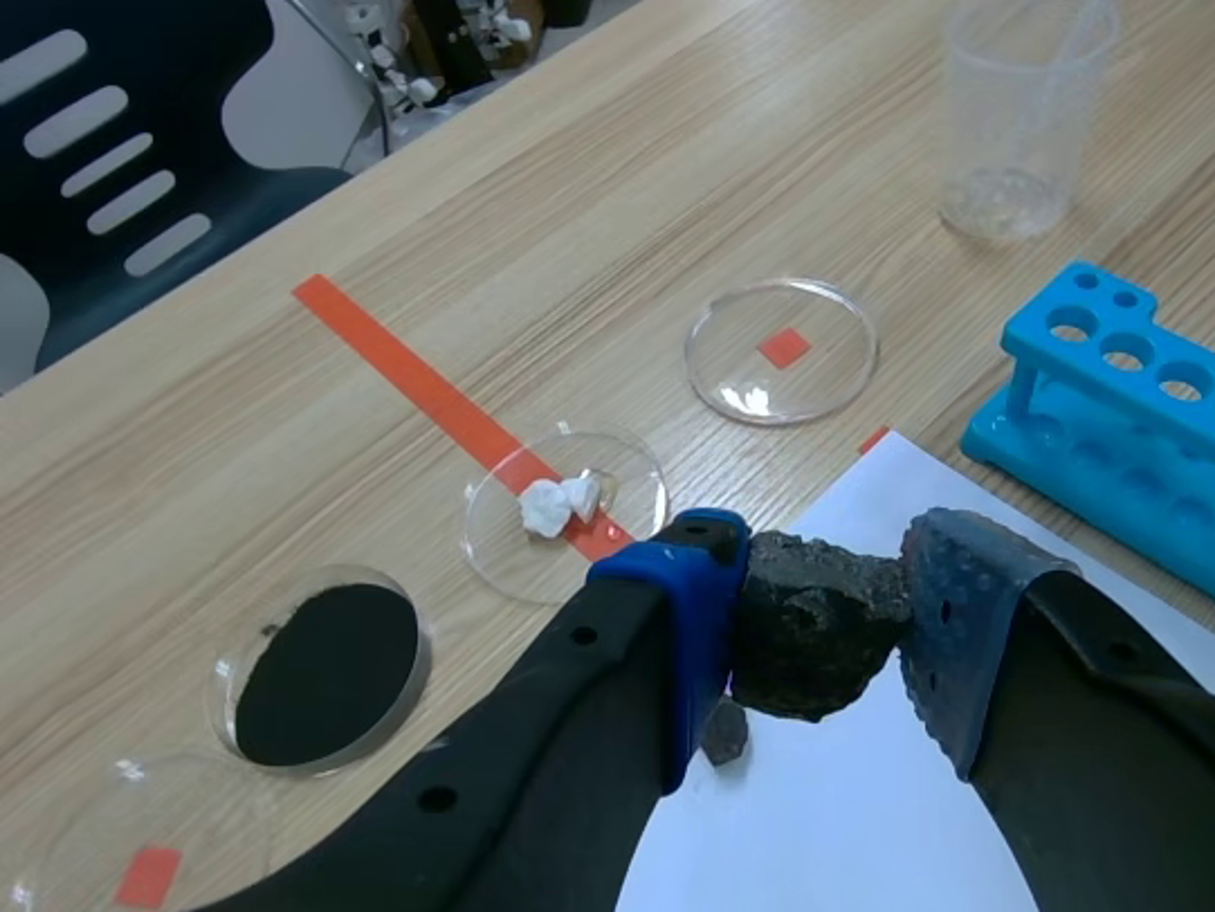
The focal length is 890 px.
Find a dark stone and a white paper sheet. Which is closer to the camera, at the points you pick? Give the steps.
Dark stone: at (820, 616), depth ≈ 13.8 cm
White paper sheet: at (825, 906), depth ≈ 29.0 cm
Comparison: 13.8 < 29.0
Answer: dark stone
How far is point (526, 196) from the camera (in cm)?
51.5
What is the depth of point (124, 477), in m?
0.431
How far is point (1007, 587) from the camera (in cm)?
11.3
